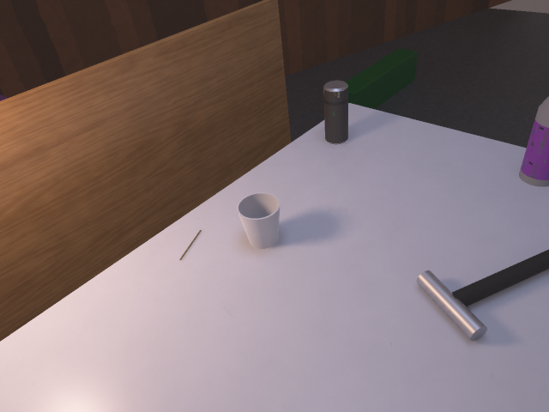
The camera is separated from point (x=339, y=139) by 38 inches.
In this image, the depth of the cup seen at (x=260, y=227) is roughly 28 inches.
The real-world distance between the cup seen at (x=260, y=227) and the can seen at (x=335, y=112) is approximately 14 inches.
